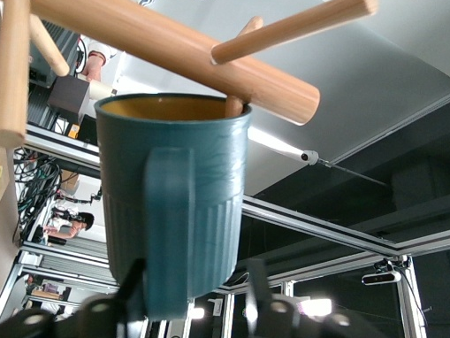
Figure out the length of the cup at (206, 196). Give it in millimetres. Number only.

124

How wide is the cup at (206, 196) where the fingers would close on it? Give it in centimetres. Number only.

6.3

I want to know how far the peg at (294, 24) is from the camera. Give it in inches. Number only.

5.3

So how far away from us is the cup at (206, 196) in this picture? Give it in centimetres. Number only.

14.7

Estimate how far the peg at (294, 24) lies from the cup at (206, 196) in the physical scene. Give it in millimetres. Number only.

79

